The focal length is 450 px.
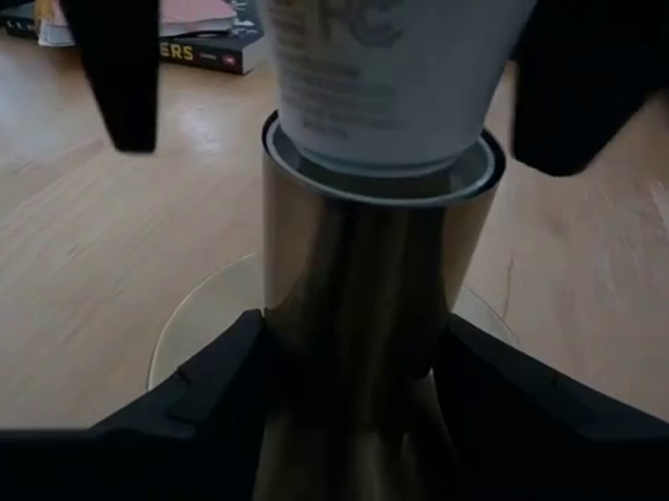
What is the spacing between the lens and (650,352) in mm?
144

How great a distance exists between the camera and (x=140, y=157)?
0.215 m

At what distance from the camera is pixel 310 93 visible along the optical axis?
0.209ft

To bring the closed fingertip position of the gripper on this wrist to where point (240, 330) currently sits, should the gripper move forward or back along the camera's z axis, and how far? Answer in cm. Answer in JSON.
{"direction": "back", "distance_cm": 1.9}

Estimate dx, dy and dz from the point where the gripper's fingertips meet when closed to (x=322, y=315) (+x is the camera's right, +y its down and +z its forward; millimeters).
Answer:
(-6, -8, -28)

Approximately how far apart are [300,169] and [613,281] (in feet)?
0.481

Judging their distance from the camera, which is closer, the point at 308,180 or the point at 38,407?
the point at 308,180

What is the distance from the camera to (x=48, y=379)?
12.0cm

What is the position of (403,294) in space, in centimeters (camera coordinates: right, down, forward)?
(1.2, 0.7, 7.7)

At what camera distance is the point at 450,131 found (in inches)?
2.55

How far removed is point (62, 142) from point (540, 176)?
240 millimetres

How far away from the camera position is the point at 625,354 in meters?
0.143

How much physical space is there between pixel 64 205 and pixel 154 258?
2.20 inches

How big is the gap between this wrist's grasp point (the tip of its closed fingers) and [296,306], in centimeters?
2.9

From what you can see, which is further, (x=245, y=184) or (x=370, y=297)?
(x=245, y=184)

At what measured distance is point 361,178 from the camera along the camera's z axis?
0.225 feet

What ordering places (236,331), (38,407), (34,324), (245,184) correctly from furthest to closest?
(245,184)
(34,324)
(38,407)
(236,331)

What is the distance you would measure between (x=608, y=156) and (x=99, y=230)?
0.252 meters

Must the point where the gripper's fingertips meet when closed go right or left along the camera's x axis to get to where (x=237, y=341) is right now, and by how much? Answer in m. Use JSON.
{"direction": "left", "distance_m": 0.022}

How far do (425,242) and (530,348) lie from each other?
0.294ft

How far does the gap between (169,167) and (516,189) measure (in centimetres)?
16.3

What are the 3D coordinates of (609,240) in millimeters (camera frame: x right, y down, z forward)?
(111, -4, 188)

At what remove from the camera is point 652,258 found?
181mm

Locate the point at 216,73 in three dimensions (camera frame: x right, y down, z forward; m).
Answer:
(-0.081, -0.122, 0.305)

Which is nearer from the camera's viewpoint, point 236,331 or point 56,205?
point 236,331

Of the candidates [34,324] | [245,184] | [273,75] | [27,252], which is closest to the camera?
[34,324]

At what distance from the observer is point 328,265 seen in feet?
0.246
